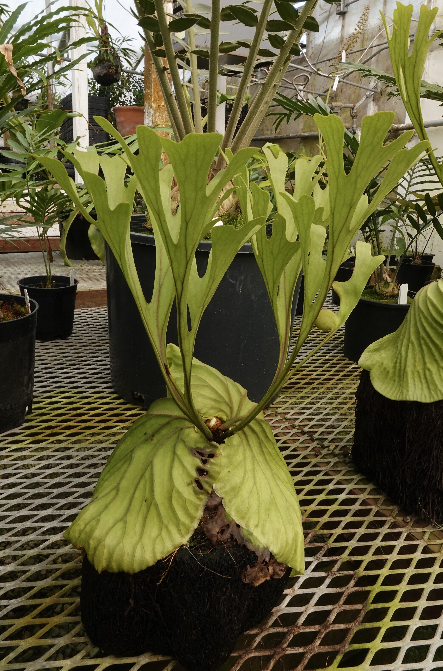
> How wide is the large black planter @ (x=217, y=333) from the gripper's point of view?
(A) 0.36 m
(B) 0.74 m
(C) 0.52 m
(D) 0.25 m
(A)
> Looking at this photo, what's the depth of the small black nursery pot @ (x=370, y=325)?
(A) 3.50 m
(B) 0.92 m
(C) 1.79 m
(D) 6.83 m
(C)
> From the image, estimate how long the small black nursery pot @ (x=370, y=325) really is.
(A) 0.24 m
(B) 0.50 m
(A)
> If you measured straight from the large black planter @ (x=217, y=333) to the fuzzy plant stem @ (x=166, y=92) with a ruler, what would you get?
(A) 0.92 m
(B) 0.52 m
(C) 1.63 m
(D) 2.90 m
(B)
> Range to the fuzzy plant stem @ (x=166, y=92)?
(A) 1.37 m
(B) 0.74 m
(A)
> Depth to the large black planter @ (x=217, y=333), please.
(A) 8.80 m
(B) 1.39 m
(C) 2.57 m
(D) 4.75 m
(B)
